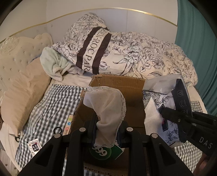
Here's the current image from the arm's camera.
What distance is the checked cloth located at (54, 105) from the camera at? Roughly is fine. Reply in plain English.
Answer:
The checked cloth located at (54, 105) has a depth from the camera of 352 mm.
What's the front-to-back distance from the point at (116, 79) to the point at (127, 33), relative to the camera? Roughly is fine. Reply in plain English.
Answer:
From the viewpoint, the point at (127, 33) is farther than the point at (116, 79) by approximately 279 mm.
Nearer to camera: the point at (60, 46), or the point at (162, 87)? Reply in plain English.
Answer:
Between the point at (60, 46) and the point at (162, 87), the one that comes first in depth is the point at (162, 87).
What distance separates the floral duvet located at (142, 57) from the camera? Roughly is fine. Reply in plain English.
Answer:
The floral duvet located at (142, 57) sits 398 mm from the camera.
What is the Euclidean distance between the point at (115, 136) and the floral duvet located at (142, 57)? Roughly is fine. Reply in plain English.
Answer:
Measured in 3D, the distance from the point at (115, 136) to the floral duvet located at (142, 57) is 440 mm.
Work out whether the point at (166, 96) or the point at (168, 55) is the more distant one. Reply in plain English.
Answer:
Between the point at (166, 96) and the point at (168, 55), the one lying at greater depth is the point at (168, 55).
